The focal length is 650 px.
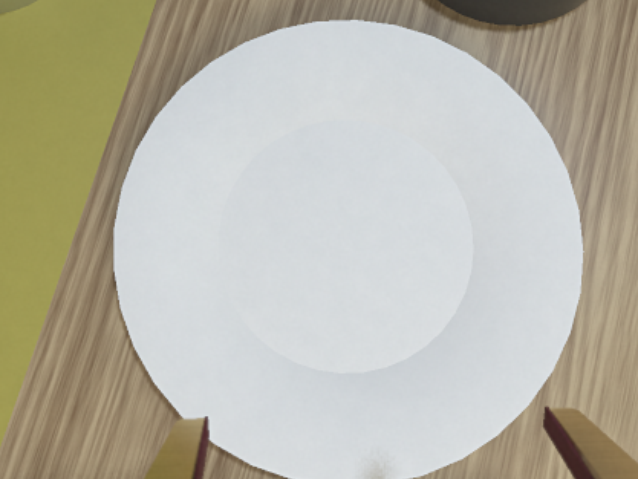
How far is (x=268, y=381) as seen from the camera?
0.800 feet

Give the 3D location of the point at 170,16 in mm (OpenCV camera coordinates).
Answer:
(-63, -95, 271)

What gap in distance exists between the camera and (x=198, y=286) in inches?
9.78

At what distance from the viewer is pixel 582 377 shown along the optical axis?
25.5 centimetres

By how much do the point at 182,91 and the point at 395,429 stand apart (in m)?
0.151

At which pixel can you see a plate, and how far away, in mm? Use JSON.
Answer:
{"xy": [348, 253], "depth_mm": 255}

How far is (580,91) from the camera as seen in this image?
270 millimetres

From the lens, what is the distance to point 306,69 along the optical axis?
25.7 centimetres

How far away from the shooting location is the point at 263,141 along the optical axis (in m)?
0.260

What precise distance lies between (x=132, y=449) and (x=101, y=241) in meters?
0.081

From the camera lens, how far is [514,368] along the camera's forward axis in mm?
242

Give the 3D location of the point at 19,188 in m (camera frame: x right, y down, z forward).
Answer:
(-0.122, -0.020, 0.261)

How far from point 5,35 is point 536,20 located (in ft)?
0.731

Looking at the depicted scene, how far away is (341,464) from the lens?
236 mm
